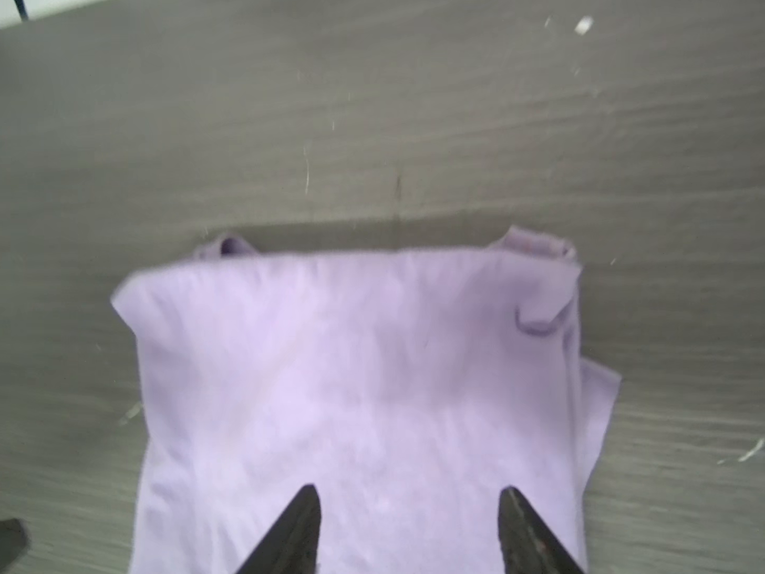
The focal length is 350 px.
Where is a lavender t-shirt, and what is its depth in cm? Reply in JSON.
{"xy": [390, 378], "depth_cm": 17.2}
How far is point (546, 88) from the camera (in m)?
0.195
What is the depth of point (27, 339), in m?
0.277
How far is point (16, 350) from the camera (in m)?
0.278
